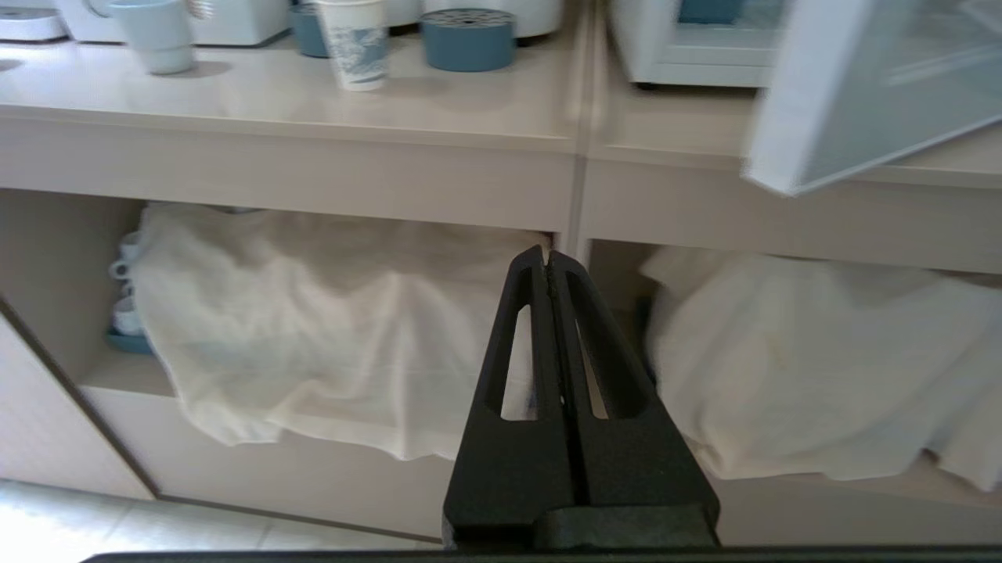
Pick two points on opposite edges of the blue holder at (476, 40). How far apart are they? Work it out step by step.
True size ≈ 11.2 cm
Opposite edges: (423, 40), (514, 40)
Size in the image = 514 − 423 = 91 px
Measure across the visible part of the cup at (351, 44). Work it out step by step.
True size ≈ 6.2 cm
Opposite edges: (327, 46), (387, 42)
Size in the image = √((387 − 327)² + (46 − 42)²) = 60 px
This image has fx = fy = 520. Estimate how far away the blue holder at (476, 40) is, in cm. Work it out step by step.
Distance from the camera = focal length × true size / size in the image = 520 × 11.2 / 91 = 64.0 cm
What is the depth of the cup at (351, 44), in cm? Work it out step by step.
Distance from the camera = focal length × true size / size in the image = 520 × 6.2 / 60 = 53.7 cm
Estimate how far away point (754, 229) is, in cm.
50.5
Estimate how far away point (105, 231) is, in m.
0.90
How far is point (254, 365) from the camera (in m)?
0.86
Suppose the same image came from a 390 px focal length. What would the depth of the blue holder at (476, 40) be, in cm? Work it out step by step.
Distance from the camera = focal length × true size / size in the image = 390 × 11.2 / 91 = 48.0 cm
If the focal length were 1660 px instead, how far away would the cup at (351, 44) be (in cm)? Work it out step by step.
Distance from the camera = focal length × true size / size in the image = 1660 × 6.2 / 60 = 171.5 cm
